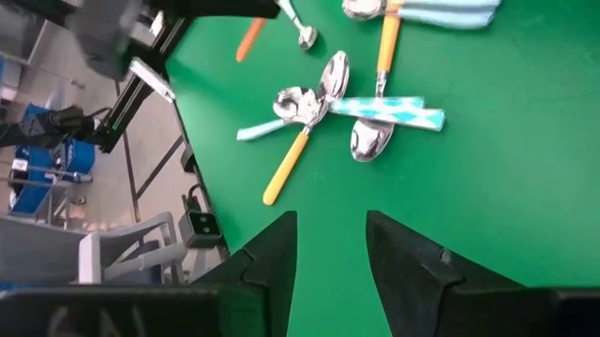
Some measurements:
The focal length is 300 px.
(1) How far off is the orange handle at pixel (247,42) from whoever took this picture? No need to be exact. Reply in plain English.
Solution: From where the picture was taken, the orange handle at pixel (247,42) is about 0.47 m away.
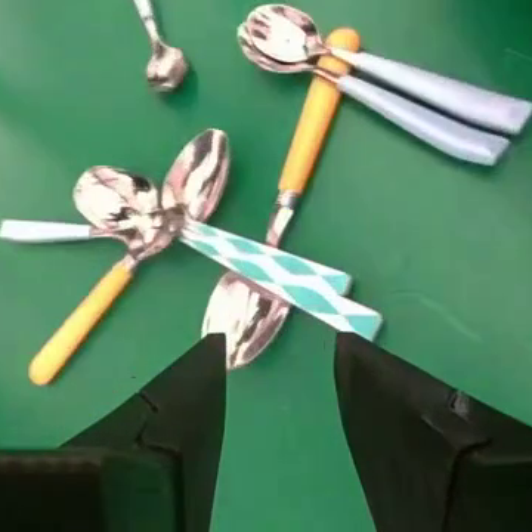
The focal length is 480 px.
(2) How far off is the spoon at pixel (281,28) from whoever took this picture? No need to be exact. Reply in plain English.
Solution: From where the picture was taken, the spoon at pixel (281,28) is about 0.26 m away.
